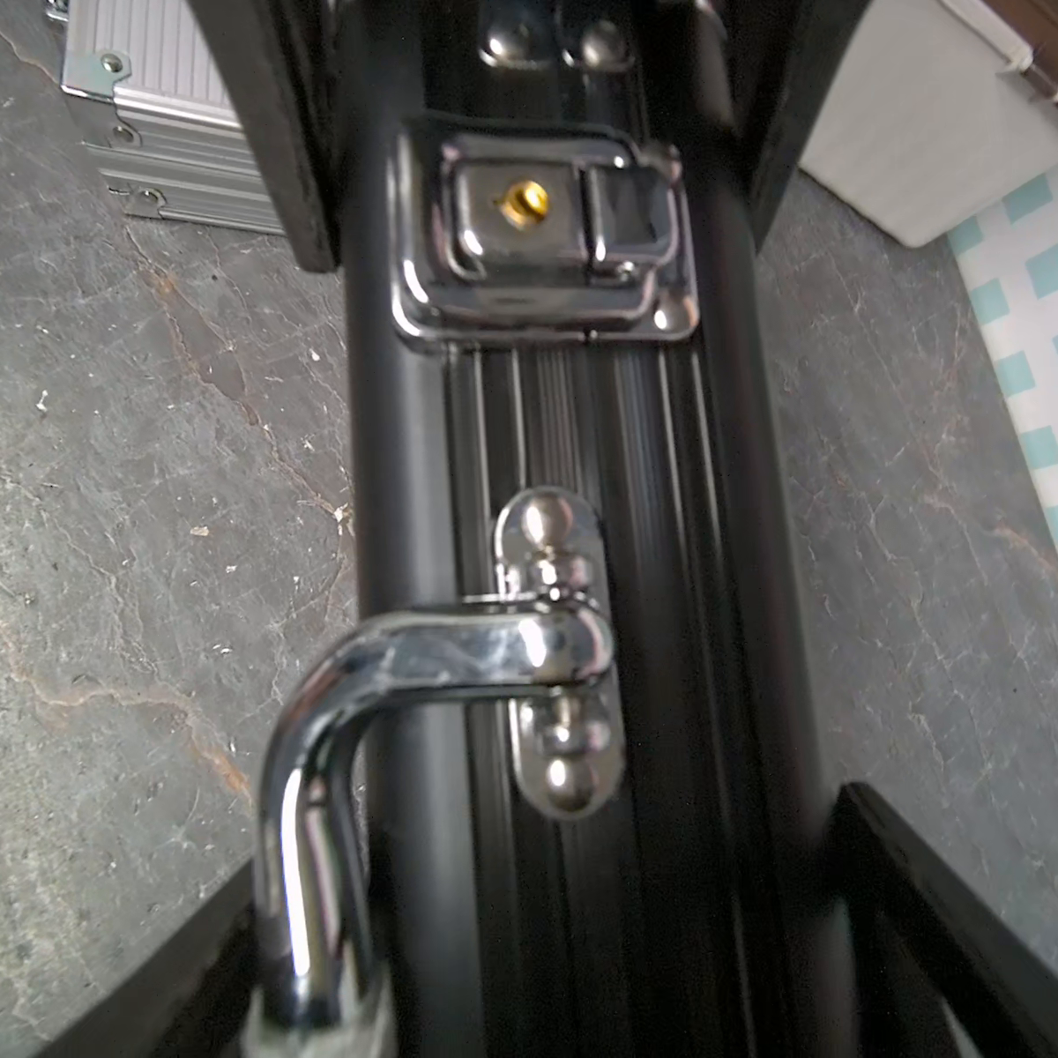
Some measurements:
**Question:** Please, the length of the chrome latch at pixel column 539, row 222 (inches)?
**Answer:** approx. 1.5in

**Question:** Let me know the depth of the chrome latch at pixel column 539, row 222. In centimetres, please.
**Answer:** approx. 7.7cm

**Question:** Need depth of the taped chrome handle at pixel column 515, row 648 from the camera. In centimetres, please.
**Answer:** approx. 6.5cm

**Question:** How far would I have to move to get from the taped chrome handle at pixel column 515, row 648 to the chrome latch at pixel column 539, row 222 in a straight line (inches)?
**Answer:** approx. 2.0in

